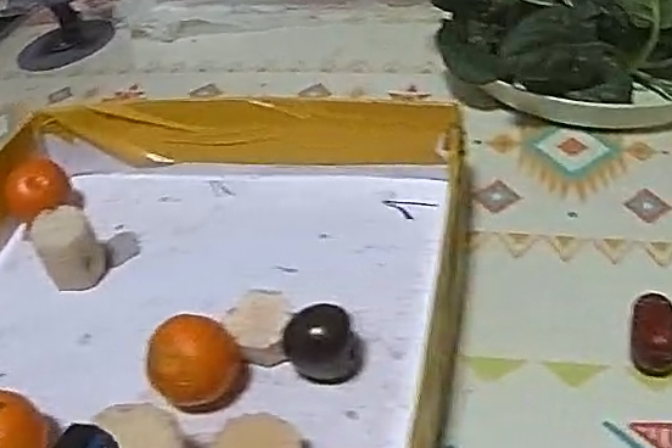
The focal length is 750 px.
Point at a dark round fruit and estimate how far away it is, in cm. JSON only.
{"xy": [319, 342], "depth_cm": 25.4}
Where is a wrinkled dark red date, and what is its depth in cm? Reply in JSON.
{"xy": [650, 331], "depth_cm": 25.5}
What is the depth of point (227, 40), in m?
0.51
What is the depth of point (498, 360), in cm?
27.3
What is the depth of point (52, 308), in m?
0.31
